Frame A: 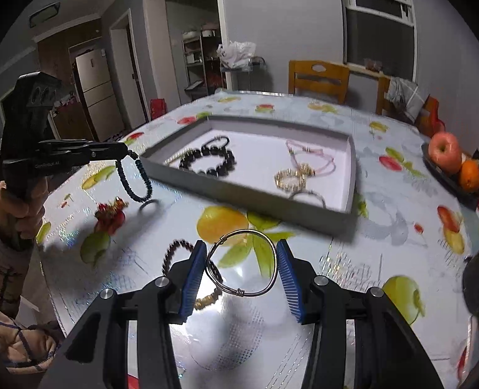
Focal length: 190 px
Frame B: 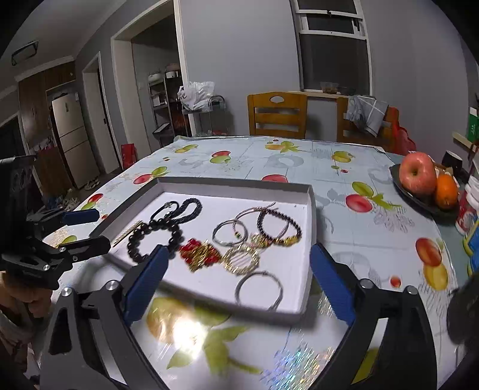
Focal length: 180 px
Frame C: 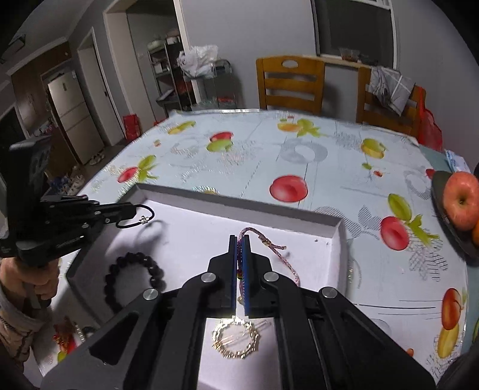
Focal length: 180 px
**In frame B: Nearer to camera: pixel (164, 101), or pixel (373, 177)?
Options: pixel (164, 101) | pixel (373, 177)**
pixel (373, 177)

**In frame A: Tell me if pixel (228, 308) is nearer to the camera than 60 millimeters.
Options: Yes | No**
No

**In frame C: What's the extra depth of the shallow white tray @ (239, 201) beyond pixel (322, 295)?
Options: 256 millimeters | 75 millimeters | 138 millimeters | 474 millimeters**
138 millimeters

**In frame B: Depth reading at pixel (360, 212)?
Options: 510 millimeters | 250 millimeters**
250 millimeters

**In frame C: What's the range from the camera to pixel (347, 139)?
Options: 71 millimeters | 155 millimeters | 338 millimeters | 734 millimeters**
338 millimeters

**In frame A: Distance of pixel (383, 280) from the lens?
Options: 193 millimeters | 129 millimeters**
129 millimeters

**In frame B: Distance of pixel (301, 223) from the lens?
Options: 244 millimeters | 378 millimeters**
244 millimeters

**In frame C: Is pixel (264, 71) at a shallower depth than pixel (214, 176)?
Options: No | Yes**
No

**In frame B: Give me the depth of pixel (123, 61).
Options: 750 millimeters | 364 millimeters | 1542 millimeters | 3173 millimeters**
1542 millimeters

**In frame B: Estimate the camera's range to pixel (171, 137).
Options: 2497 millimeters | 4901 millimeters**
2497 millimeters

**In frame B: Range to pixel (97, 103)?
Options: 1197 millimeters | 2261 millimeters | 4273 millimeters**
2261 millimeters

